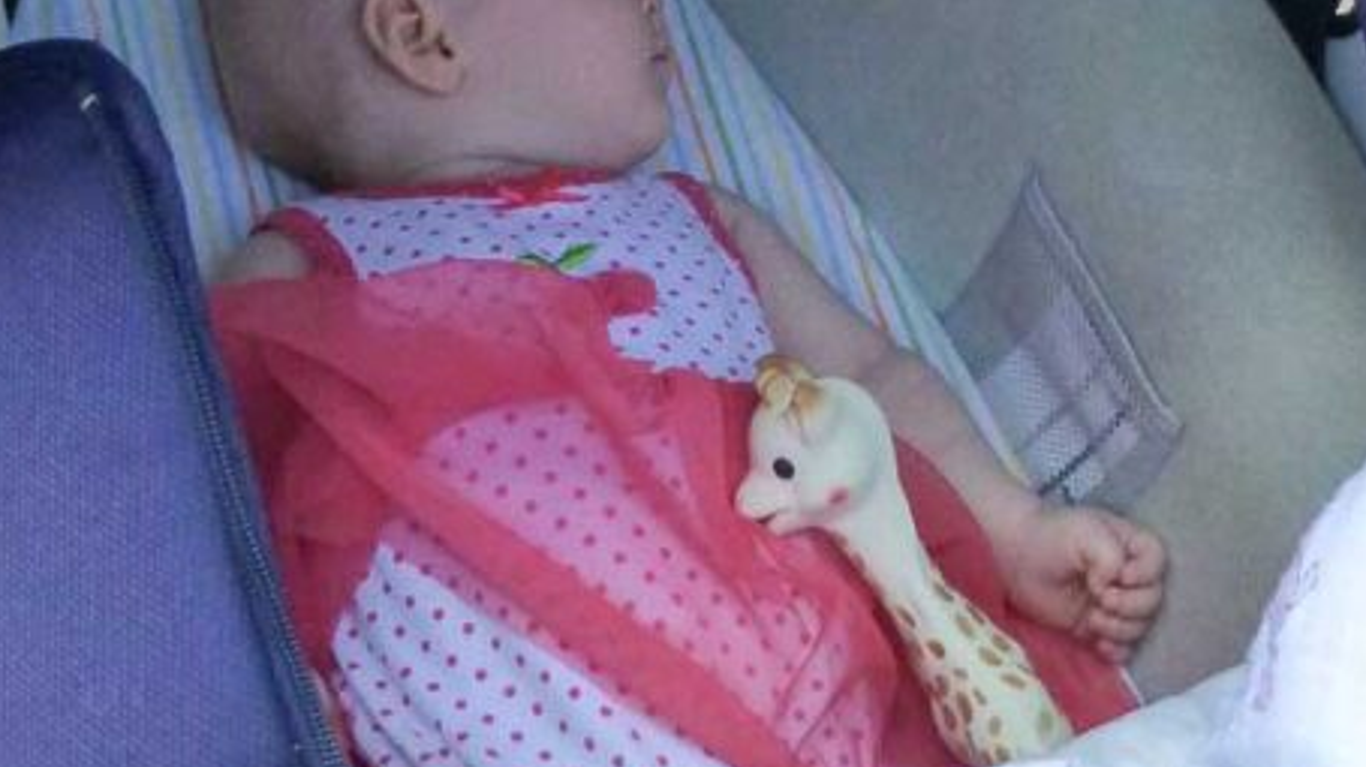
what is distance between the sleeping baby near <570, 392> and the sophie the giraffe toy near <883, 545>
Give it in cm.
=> 10.7
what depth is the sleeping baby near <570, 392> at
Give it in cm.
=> 126.9
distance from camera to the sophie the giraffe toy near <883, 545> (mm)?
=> 1247
